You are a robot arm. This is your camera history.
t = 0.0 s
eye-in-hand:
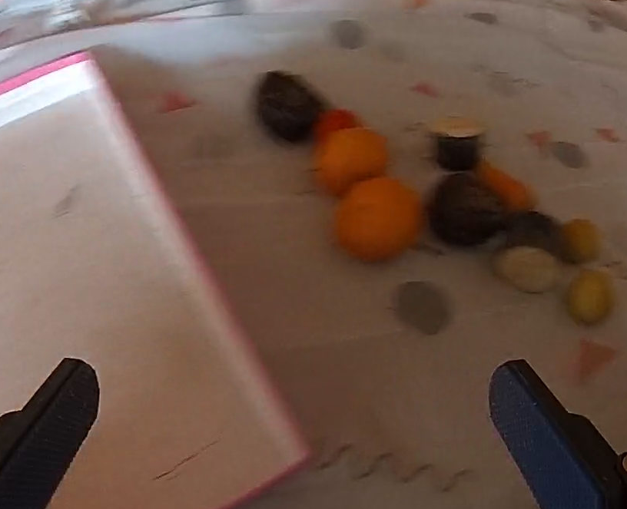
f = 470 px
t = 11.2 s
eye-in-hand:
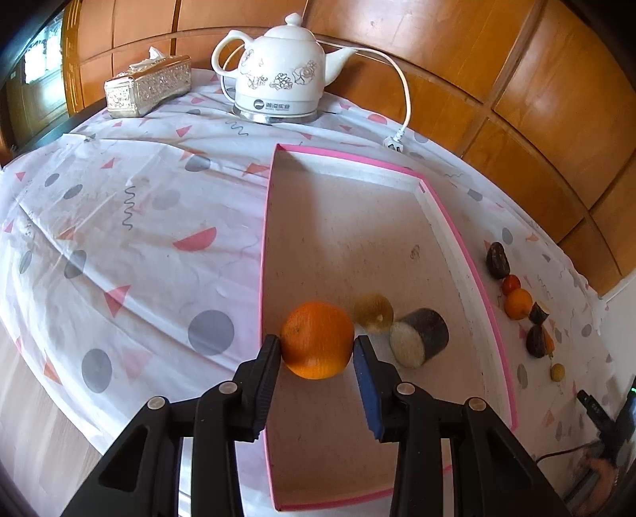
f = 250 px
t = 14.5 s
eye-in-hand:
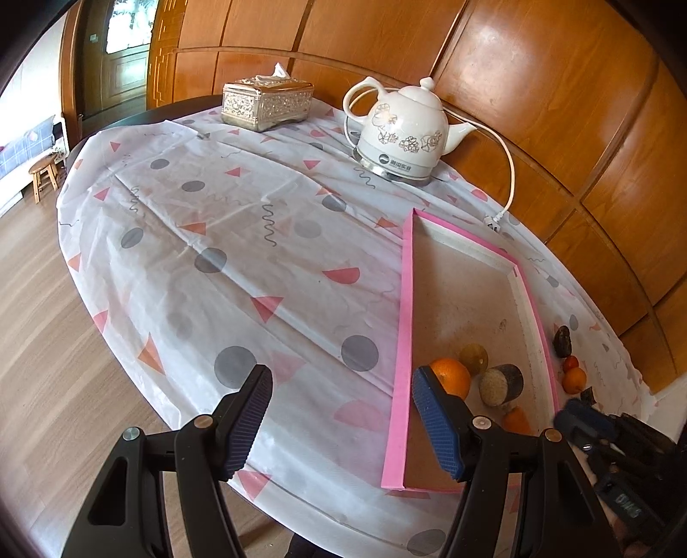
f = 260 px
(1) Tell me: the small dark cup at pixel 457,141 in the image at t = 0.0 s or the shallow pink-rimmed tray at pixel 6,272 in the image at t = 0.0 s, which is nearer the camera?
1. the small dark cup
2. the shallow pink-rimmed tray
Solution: 2
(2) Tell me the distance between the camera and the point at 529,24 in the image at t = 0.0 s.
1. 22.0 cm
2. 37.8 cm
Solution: 2
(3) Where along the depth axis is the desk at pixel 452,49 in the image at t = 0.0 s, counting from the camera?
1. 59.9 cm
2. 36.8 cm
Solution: 2
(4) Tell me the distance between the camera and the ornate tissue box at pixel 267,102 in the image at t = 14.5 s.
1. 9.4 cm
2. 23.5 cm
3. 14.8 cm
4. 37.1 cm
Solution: 4
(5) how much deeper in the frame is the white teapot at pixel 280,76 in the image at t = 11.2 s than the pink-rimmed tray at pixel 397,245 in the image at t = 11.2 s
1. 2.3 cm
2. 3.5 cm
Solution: 2
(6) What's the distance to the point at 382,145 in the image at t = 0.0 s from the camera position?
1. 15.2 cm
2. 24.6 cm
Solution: 2
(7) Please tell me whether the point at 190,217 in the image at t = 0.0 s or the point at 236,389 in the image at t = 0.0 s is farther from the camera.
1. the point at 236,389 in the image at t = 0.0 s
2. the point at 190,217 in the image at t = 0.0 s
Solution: 2
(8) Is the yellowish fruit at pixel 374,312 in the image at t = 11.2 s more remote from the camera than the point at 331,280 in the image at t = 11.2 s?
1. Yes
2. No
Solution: 2
